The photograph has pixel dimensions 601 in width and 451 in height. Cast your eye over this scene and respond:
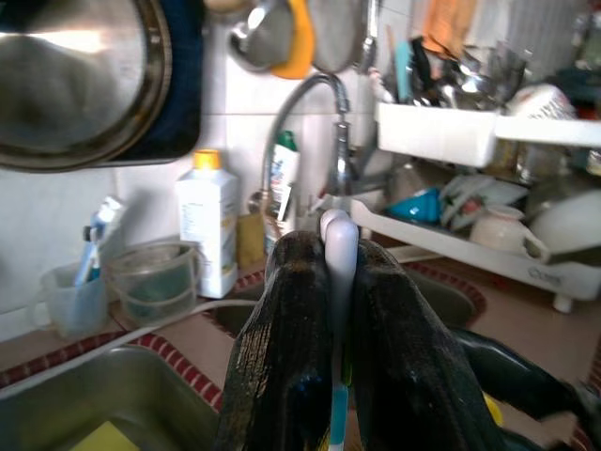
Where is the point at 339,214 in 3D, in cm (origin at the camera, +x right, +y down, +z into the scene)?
(0.9, -0.2, 8.9)

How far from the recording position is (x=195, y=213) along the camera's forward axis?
21.85 inches

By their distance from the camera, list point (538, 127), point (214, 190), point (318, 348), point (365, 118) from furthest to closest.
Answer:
1. point (365, 118)
2. point (538, 127)
3. point (214, 190)
4. point (318, 348)

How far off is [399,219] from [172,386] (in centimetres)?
53.6

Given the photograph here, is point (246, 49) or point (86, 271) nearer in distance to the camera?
point (86, 271)

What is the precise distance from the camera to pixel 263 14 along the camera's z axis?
0.539 metres

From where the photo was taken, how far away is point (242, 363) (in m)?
0.061

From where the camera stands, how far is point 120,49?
0.399 m

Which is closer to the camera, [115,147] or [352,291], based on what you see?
[352,291]

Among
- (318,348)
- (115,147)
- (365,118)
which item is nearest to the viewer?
(318,348)

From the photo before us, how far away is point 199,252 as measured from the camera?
0.570m

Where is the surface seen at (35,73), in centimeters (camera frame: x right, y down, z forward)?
(-26.3, -14.7, 37.0)

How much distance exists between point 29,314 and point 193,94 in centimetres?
36.3

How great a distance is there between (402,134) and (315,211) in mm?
234

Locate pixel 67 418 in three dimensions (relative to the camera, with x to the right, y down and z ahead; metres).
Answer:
(-0.294, 0.243, 0.468)

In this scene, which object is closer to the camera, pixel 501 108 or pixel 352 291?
pixel 352 291

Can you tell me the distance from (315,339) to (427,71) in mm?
681

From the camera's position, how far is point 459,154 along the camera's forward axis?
26.72 inches

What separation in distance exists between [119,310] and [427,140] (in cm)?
59.0

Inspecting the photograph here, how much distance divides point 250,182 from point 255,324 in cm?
65.3

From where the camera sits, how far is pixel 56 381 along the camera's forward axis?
17.40 inches

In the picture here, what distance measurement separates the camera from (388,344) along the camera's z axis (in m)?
0.061

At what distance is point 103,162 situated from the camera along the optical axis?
0.459 meters
